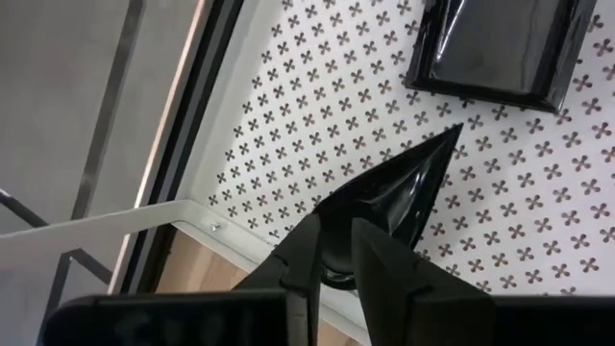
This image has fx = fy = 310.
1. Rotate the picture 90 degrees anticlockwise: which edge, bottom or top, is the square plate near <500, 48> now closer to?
Top
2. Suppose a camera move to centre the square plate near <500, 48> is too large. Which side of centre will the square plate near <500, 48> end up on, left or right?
Left
